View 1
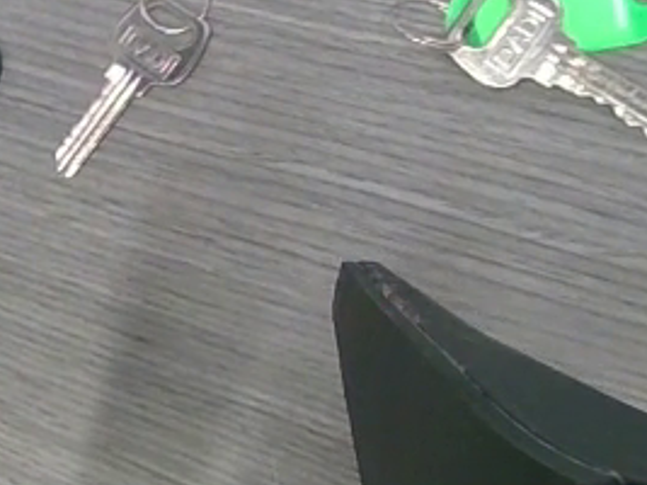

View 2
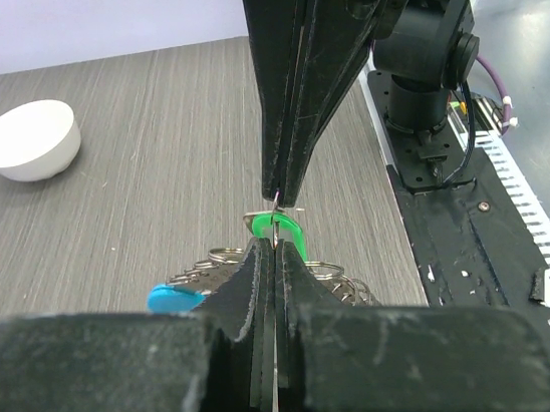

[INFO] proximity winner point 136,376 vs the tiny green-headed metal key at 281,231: point 136,376
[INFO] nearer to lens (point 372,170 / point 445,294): point 445,294
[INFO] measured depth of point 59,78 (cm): 61.5
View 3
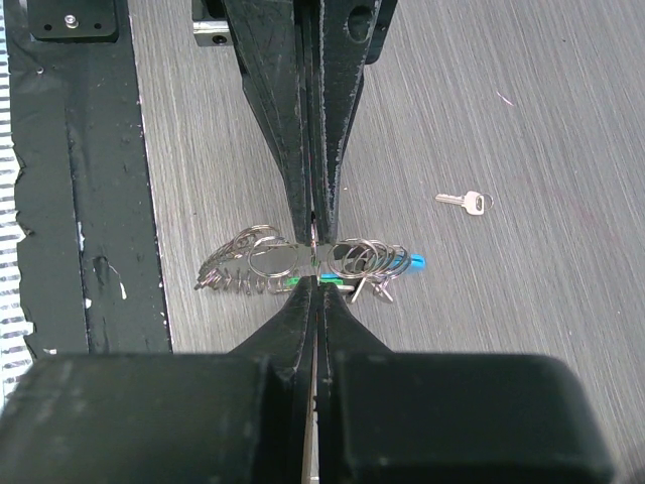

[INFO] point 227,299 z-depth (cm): 33.3
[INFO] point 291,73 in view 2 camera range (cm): 12.4
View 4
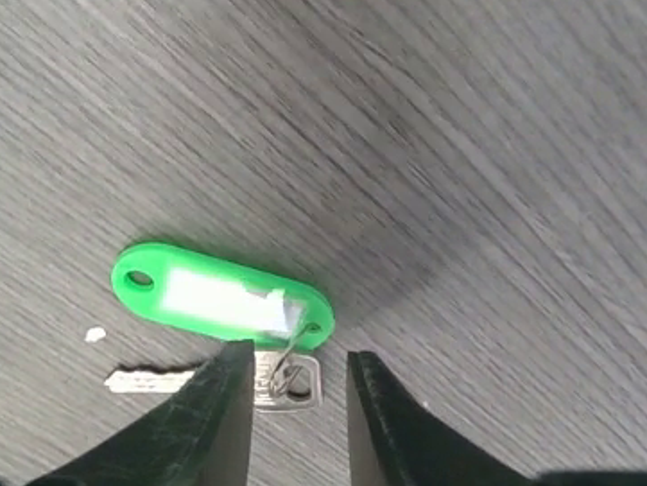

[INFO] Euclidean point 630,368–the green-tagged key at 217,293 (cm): 9.9
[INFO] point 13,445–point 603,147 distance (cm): 16.2
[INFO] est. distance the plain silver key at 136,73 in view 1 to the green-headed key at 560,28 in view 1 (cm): 10.0
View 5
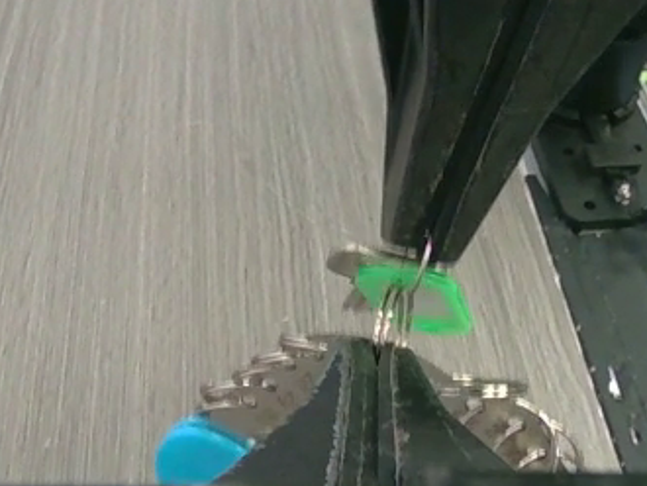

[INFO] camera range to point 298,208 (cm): 39.7
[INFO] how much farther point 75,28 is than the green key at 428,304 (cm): 33.8
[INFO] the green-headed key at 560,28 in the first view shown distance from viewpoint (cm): 22.2
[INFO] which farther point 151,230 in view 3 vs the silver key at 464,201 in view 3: silver key at 464,201 in view 3
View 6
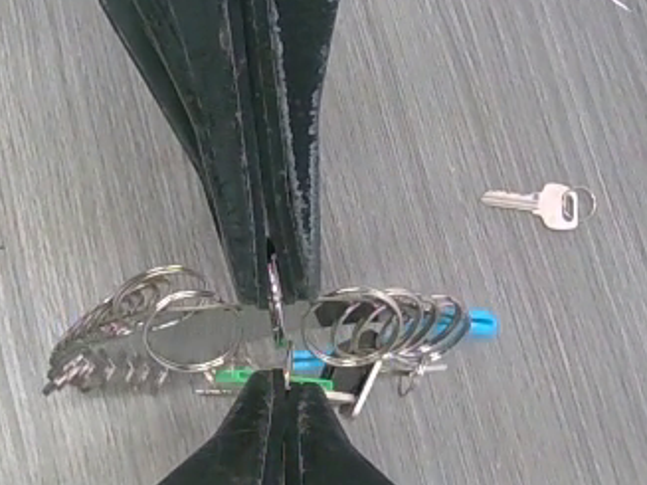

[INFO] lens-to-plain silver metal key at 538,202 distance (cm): 39.7
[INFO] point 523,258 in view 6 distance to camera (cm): 38.8
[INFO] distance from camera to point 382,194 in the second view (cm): 39.4
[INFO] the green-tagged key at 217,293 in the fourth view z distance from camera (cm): 14.9
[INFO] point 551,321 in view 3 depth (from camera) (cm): 38.6
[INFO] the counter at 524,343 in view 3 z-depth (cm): 37.6
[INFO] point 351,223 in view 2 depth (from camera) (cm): 38.0
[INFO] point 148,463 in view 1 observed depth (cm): 21.8
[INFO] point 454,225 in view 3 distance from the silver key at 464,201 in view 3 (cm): 2.8
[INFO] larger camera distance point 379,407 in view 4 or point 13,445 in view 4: point 13,445 in view 4
